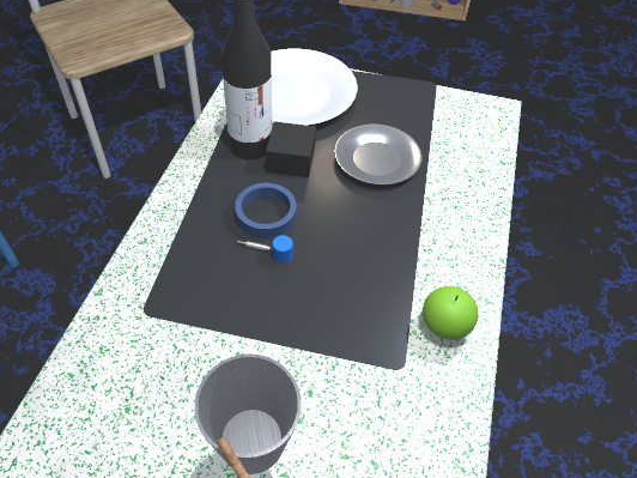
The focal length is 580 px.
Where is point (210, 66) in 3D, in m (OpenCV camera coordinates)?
(-0.472, -0.752, 2.481)

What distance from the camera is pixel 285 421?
545mm

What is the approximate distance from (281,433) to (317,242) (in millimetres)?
372

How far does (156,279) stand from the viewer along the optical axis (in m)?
0.83

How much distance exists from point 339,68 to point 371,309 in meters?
0.53

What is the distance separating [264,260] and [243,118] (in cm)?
23.5

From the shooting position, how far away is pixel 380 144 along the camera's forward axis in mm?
1020

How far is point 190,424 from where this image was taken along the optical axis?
0.70 metres

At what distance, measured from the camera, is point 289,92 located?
1097mm

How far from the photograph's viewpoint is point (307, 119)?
1042 mm

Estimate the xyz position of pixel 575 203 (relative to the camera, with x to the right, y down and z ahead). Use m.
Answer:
(0.894, -0.127, 2.085)

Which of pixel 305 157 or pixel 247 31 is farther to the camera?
pixel 305 157

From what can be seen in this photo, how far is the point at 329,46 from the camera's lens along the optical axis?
261.0 centimetres

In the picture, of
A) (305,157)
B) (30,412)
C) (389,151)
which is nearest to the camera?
(30,412)

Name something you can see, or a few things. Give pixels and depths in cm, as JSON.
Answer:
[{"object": "box", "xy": [290, 149], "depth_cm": 93.6}, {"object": "plate", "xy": [378, 153], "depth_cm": 100.5}]

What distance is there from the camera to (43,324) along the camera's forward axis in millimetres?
1673

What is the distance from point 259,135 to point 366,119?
0.739 feet
